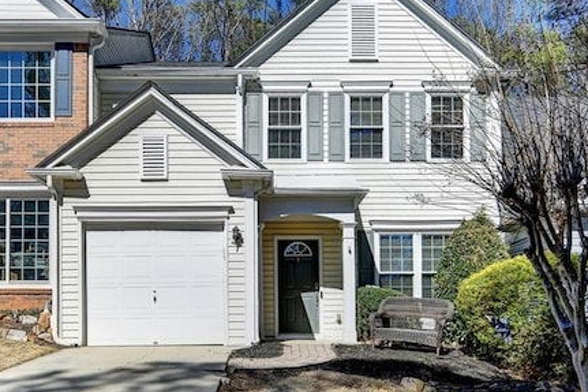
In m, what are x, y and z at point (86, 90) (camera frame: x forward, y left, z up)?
(12.83, 4.52, 2.29)

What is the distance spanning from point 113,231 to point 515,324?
24.2ft

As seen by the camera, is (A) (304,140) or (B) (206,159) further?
(A) (304,140)

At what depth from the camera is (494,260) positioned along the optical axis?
11922mm

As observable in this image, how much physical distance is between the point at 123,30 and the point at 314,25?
16.8 feet

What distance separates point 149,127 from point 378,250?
577 centimetres

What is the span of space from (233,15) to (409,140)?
14.7 metres

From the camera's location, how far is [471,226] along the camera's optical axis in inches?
491

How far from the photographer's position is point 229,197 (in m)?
11.2

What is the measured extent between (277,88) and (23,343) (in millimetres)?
7616

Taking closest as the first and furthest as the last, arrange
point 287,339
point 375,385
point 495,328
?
point 375,385 < point 495,328 < point 287,339

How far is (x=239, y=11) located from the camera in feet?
83.4

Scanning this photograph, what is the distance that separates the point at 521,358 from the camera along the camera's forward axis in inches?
364

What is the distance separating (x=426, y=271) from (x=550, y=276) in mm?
7839

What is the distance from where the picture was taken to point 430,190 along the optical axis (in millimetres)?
13482

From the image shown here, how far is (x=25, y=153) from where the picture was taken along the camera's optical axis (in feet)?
41.6

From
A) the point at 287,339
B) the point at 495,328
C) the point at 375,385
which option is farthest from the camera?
the point at 287,339

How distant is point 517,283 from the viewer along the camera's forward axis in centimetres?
961

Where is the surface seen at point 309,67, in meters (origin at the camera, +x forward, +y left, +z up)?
(13.91, -0.36, 3.03)

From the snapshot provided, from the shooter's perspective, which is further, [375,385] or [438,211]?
[438,211]

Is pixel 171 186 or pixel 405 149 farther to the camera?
pixel 405 149

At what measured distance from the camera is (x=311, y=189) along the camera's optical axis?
11.7 meters

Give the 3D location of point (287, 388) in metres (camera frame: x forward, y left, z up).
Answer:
(7.29, 0.09, -2.42)
